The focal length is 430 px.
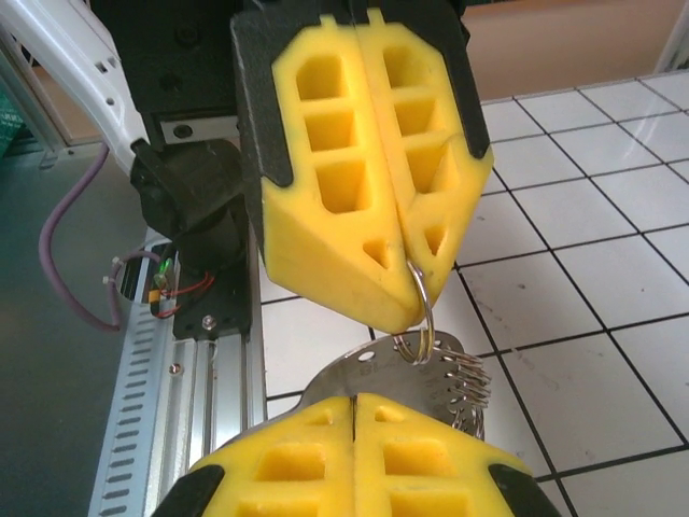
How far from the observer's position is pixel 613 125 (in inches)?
22.73

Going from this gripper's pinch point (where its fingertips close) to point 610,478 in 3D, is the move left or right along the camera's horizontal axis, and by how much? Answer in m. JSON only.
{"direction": "right", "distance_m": 0.182}

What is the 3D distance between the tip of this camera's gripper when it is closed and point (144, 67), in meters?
0.100

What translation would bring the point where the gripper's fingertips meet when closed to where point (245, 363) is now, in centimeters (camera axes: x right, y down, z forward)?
(-8.8, 5.4, 28.1)

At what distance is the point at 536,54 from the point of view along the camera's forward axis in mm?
674

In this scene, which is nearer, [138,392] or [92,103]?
[92,103]

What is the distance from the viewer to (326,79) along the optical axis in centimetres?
9.1

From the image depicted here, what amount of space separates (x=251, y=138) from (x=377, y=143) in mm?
25

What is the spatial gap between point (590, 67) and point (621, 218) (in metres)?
0.391

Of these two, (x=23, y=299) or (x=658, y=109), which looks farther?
(x=658, y=109)

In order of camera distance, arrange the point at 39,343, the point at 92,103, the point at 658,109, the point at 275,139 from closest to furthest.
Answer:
1. the point at 275,139
2. the point at 92,103
3. the point at 39,343
4. the point at 658,109

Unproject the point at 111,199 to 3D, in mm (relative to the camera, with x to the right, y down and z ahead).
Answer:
(-300, -81, 545)

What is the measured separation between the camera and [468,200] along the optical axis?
89 millimetres

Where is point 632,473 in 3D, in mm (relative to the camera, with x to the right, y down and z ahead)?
(200, 146, 292)

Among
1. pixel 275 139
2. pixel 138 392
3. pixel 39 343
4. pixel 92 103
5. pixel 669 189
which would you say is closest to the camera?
pixel 275 139

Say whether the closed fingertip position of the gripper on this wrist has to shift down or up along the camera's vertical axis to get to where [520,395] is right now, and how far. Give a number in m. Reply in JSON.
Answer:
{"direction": "down", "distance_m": 0.071}

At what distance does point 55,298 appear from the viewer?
17.26 inches

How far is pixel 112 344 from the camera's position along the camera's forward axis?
0.396m

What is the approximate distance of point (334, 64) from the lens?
0.291 feet

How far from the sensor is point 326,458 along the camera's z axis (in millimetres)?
67

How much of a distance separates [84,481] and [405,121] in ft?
1.187

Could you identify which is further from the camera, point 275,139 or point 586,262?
point 586,262

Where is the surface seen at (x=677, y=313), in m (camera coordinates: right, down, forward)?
(0.296, 0.045, 0.374)

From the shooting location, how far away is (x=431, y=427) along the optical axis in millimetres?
74

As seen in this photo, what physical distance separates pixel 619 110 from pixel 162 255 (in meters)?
0.643

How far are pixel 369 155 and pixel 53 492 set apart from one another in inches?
14.55

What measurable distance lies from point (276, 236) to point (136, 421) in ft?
1.079
